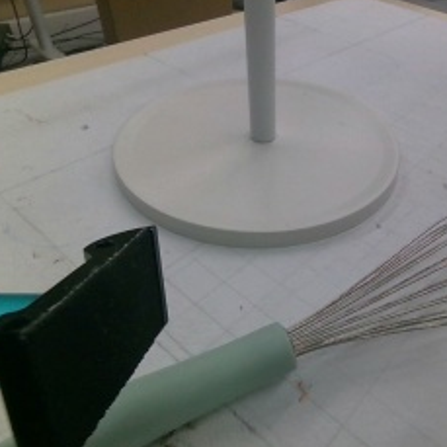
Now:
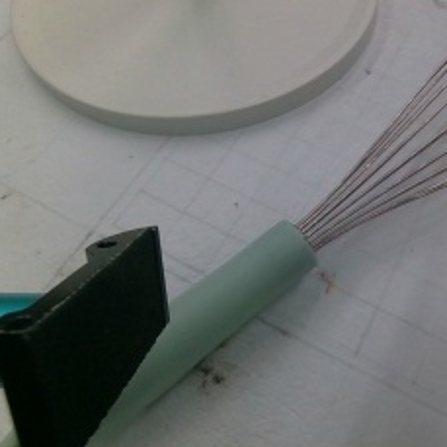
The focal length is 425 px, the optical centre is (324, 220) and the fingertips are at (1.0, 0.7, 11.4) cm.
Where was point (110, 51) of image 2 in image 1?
[179, 172]
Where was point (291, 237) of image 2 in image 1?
[278, 337]
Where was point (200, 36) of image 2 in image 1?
[250, 174]
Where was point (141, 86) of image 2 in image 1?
[194, 201]
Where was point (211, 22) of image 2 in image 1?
[262, 167]
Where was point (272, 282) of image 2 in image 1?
[251, 373]
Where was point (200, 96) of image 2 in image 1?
[237, 217]
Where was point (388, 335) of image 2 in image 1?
out of view
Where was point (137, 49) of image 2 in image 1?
[200, 175]
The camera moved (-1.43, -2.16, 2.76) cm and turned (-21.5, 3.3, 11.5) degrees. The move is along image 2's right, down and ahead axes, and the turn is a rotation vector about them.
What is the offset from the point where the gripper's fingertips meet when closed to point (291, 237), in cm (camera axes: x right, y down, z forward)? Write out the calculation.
In image 1: (278, 337)
Lens distortion: small
Corrected for the turn = (278, 337) rotated by (21.5, -3.3, -11.5) degrees = (263, 185)
Disparity in y = 185 - 237 = -52 px
Pixels from centre = 185 - 220 = -35 px
Depth = (focal length * move down - pixels from centre * move ahead) / disparity = (425 * (-2.16) - (-35) * 2.76) / (-52) = (-918 - (-96.6)) / (-52) = -821.4 / (-52) = 15.8 cm
Right of the camera = (x - centre x) * depth / focal length = (291 - 324) * 15.8 / 425 = -1.2 cm
Down from the camera = (y - centre y) * depth / focal length = (237 - 220) * 15.8 / 425 = 0.6 cm
From the fingertips = (right, down, depth) - fingertips = (-1.2, 0.6, 15.8) - (1.0, 0.7, 11.4) = (-2.2, -0.1, 4.4) cm
Would closing now pinch that exact spot? no
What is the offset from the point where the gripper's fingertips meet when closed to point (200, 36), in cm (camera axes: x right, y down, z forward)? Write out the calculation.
In image 1: (250, 174)
Lens distortion: small, but the point shifts too little to triangulate reliably
Depth by eye ≈ 22.5 cm
Right of the camera ≈ -6.6 cm
Down from the camera ≈ -9.9 cm
From the fingertips = (right, down, depth) - fingertips = (-6.6, -9.9, 22.5) - (1.0, 0.7, 11.4) = (-7.6, -10.6, 11.1) cm
Would closing now pinch that exact spot? no
